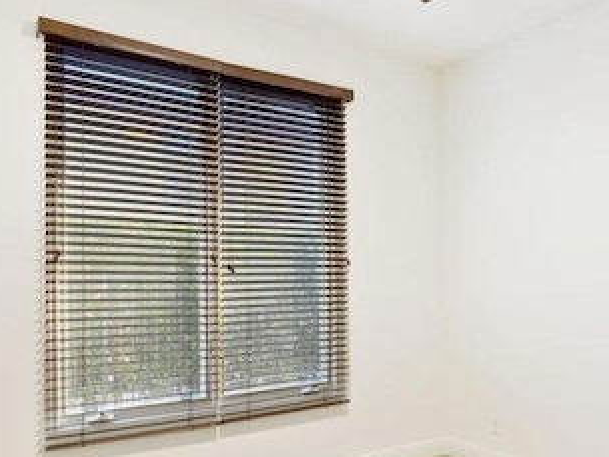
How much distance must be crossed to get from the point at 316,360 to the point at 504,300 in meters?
1.19

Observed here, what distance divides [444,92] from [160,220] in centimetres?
214

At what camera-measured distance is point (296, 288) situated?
3.43 metres

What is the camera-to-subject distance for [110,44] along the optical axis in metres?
2.94

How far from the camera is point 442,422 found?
3.87 metres

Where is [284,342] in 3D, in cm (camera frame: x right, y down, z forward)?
(-10, 65, 337)

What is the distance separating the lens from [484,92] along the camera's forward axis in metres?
3.77

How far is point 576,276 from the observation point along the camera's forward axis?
3.10 m

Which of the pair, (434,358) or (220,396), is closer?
(220,396)

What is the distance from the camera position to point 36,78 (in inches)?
111

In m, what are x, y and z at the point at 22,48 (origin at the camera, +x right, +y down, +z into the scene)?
(-1.18, -0.74, 2.81)

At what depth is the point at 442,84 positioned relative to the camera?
411 cm

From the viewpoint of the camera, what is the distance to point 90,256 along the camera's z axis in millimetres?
2843

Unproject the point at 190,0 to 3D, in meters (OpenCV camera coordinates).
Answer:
(-0.54, -1.11, 3.22)

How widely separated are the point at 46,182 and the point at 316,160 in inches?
56.7

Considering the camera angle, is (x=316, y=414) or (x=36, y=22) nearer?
(x=36, y=22)

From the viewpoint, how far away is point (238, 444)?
314cm

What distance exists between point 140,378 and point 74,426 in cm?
35

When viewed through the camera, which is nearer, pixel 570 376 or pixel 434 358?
pixel 570 376

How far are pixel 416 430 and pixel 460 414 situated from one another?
0.31 meters

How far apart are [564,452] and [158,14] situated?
306cm
